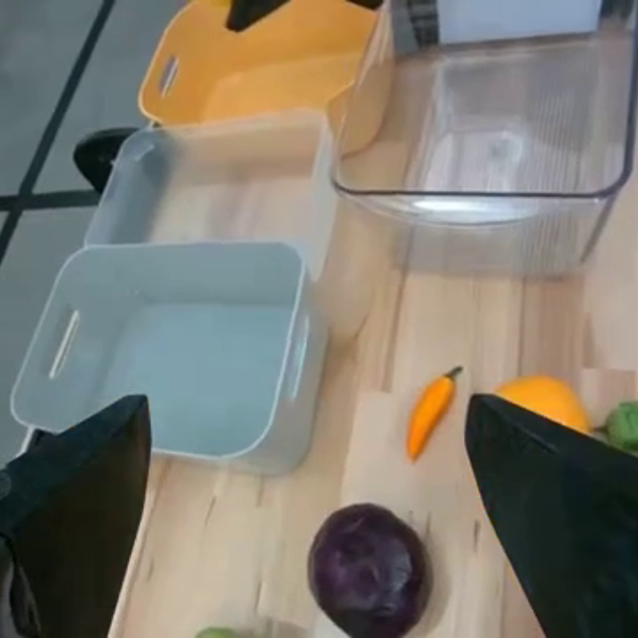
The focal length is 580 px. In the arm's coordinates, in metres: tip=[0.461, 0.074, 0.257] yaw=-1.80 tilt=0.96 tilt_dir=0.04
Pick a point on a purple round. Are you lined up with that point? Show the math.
Purple round: pixel (371, 566)
Spot straight below the gripper: (445, 591)
Offset right in the image: about -0.030 m
Offset up in the image: about 0.007 m
Image right, in the arm's axes = (cos(yaw), sin(yaw)) = (cos(-1.80), sin(-1.80)) = (-0.227, -0.974)
Image up, in the arm's axes = (-sin(yaw), cos(yaw)) = (0.974, -0.227)
Move = offset right * image right + offset up * image up = -0.030 * (-0.227, -0.974) + 0.007 * (0.974, -0.227) = (0.014, 0.028) m
Goal = tip + move = (0.461, 0.074) + (0.014, 0.028) = (0.475, 0.102) m
Length of the move = sqrt(0.014^2 + 0.028^2) = 0.031 m
Lined up (within 0.02 m)? 0.031 >= 0.02, so no
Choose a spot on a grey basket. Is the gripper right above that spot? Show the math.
Grey basket: pixel (179, 346)
Spot straight below the gripper: (445, 591)
Offset right in the image: about -0.172 m
Offset up in the image: about 0.187 m
Image right, in the arm's axes = (cos(yaw), sin(yaw)) = (cos(-1.80), sin(-1.80)) = (-0.227, -0.974)
Image up, in the arm's axes = (-sin(yaw), cos(yaw)) = (0.974, -0.227)
Move = offset right * image right + offset up * image up = -0.172 * (-0.227, -0.974) + 0.187 * (0.974, -0.227) = (0.221, 0.125) m
Goal = tip + move = (0.461, 0.074) + (0.221, 0.125) = (0.682, 0.199) m
Length of the move = sqrt(0.221^2 + 0.125^2) = 0.254 m
Lined up (within 0.02 m)? 0.254 >= 0.02, so no
